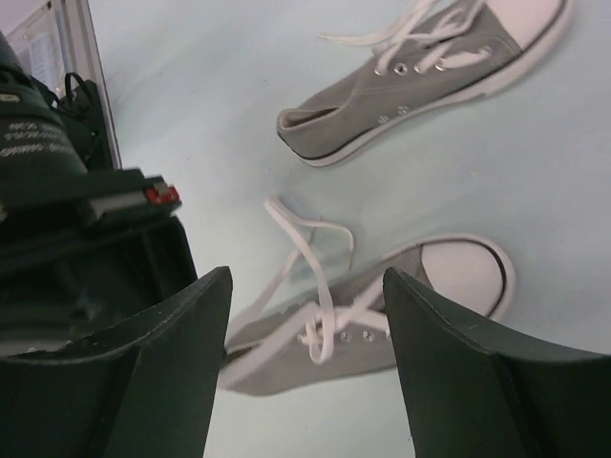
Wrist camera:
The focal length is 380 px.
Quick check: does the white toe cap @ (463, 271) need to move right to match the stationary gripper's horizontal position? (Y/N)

N.

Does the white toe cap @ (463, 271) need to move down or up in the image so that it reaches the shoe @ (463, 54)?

Up.

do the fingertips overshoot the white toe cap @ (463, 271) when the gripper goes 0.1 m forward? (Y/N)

Y.

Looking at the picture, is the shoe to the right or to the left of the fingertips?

Right.

